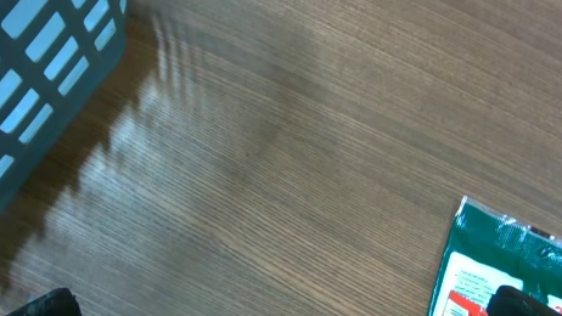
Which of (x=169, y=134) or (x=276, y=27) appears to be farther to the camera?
(x=276, y=27)

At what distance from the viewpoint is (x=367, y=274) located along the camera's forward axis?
278mm

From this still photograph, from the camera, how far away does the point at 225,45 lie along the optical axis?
321mm

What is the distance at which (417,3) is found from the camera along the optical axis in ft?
1.146

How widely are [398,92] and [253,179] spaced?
0.453 ft

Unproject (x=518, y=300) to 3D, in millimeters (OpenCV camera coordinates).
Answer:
(51, 31, 82)

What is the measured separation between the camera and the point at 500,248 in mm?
290

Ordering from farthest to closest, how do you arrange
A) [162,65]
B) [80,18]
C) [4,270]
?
[162,65]
[4,270]
[80,18]

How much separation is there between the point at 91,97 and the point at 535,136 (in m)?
0.353

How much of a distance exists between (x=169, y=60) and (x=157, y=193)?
0.350 ft

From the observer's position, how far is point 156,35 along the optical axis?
0.318m

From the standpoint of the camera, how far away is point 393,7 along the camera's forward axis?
345 mm

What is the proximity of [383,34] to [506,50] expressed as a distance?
0.364ft

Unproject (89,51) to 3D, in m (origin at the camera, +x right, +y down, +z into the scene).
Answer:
(-0.119, -0.066, 0.248)

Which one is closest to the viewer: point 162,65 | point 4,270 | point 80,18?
point 80,18

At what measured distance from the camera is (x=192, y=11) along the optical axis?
327 mm

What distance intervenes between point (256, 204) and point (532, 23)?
298mm

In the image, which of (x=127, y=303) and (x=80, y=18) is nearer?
(x=80, y=18)

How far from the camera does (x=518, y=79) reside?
0.336m

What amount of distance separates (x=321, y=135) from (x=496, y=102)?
0.154 metres

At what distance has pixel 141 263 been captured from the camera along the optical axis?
0.875ft

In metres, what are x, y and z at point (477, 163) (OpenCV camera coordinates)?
(0.156, 0.004, 0.310)
